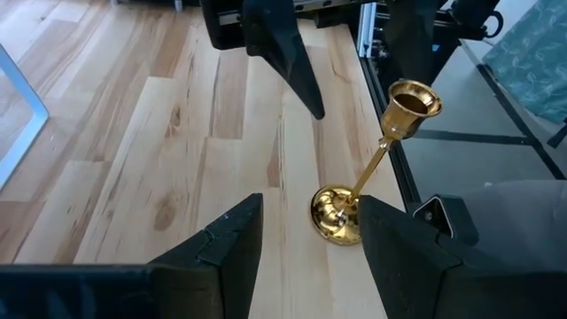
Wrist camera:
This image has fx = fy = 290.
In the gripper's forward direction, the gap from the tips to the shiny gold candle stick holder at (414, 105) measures 8.1 cm.
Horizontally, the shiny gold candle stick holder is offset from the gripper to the right.
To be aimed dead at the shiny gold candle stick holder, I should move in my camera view up.
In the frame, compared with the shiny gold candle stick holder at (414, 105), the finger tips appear lower.
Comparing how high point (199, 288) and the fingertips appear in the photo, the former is lower.
